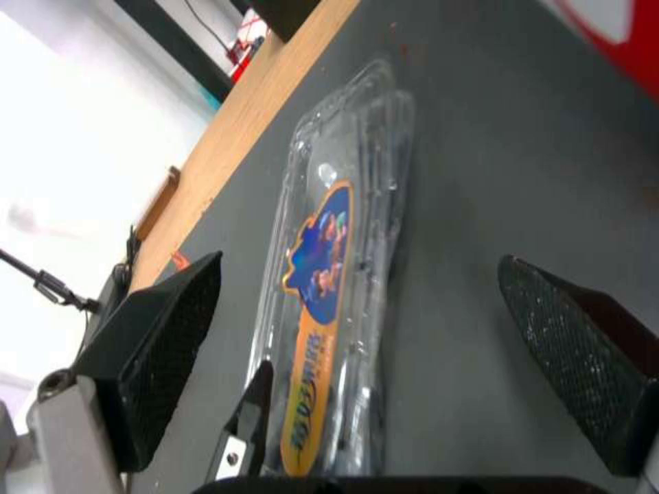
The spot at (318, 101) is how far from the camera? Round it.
36 cm, roughly.
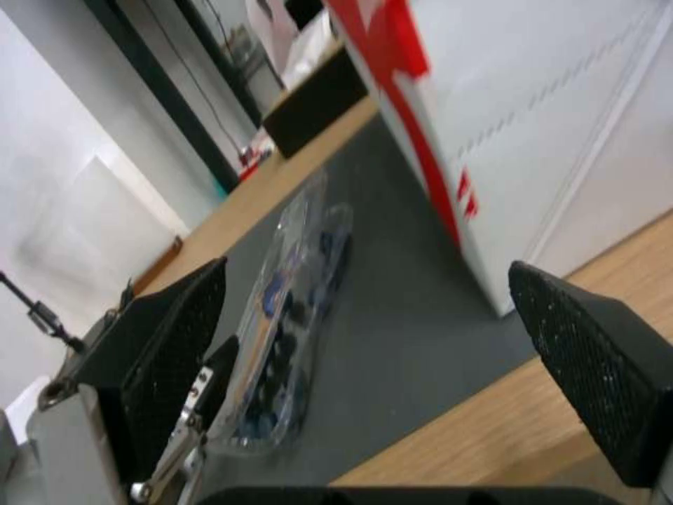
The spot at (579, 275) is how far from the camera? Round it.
19 cm, roughly.
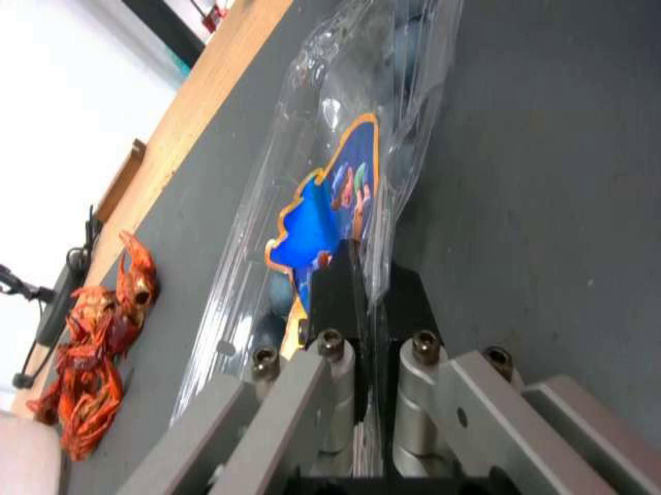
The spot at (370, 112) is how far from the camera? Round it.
14 cm, roughly.
